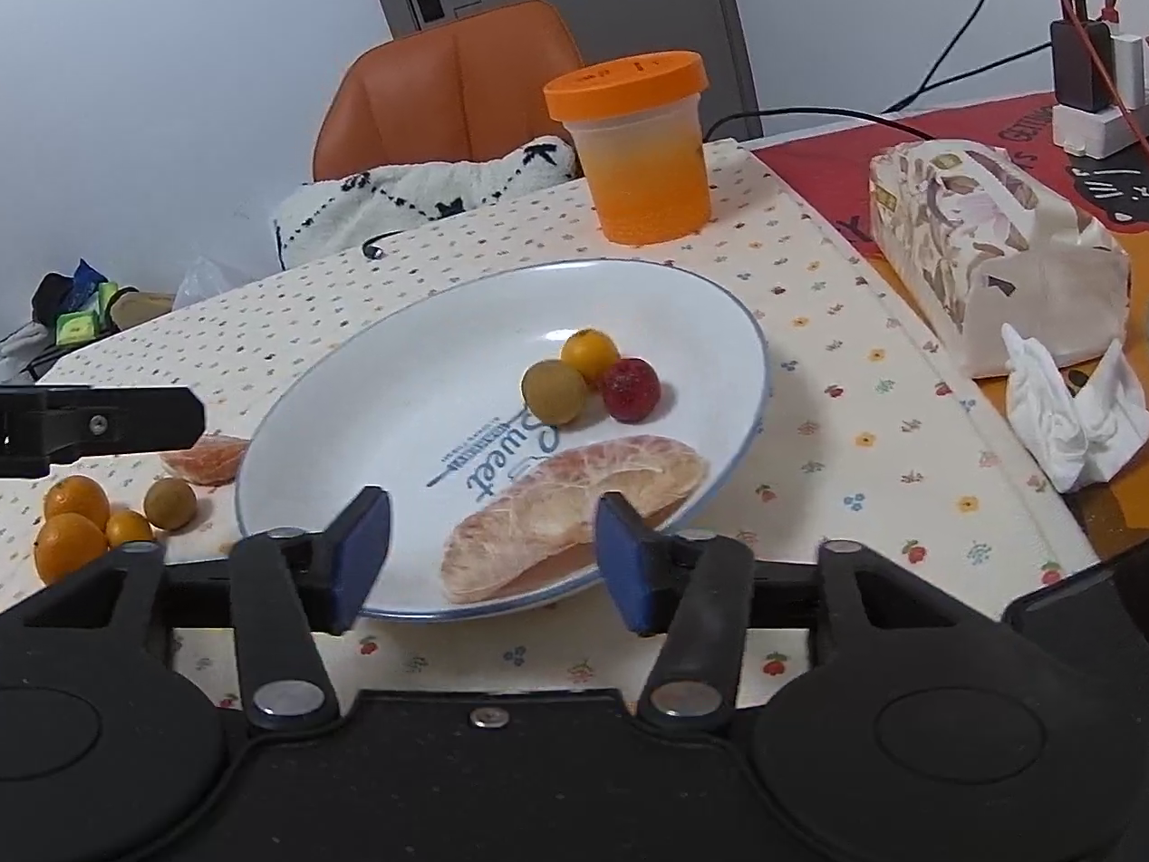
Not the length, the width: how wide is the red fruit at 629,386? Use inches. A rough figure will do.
Something like 1 in.
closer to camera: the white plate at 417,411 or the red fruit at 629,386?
The red fruit is nearer.
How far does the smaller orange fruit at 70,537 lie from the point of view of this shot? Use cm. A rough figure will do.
Depth: 26 cm.
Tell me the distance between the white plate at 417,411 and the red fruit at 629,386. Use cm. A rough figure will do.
approx 11 cm
